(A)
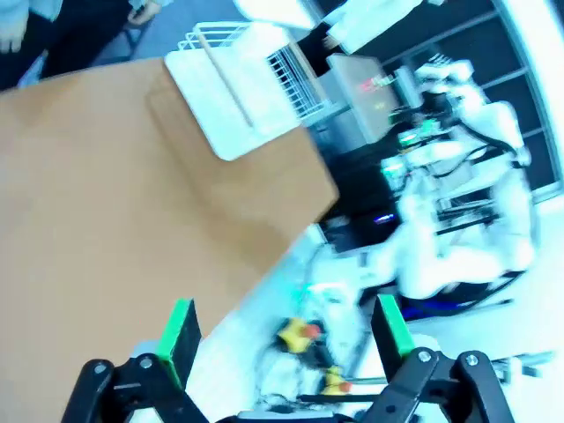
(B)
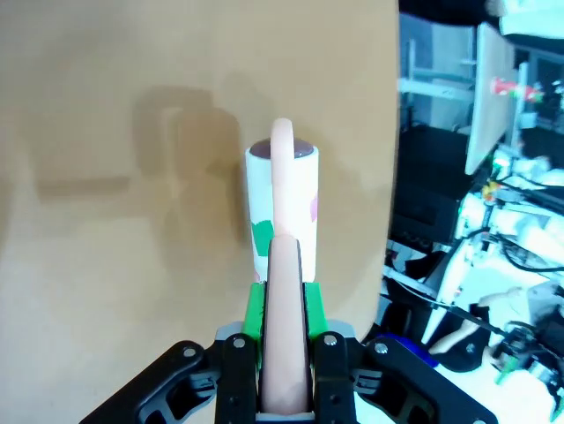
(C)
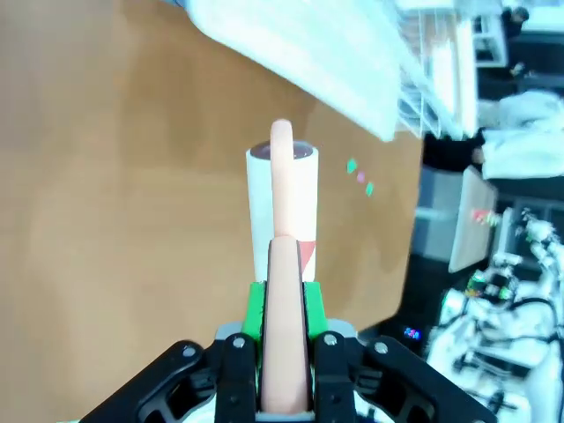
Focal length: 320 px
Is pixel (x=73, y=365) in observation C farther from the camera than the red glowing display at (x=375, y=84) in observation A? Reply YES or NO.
NO
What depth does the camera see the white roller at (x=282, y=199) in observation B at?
14.6 cm
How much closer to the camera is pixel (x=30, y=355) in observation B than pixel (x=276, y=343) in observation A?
69.5 cm
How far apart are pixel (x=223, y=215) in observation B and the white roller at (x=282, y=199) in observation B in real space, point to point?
9.0 cm
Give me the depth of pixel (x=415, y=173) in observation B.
136.7 cm
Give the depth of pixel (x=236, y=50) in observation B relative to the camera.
18.9 cm
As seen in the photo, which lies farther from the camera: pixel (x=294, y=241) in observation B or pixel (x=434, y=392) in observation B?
pixel (x=294, y=241) in observation B
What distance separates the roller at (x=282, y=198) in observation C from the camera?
14.6 cm
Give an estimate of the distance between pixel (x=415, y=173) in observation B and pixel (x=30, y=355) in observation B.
147.3 cm
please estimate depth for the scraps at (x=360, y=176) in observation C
69.3 cm
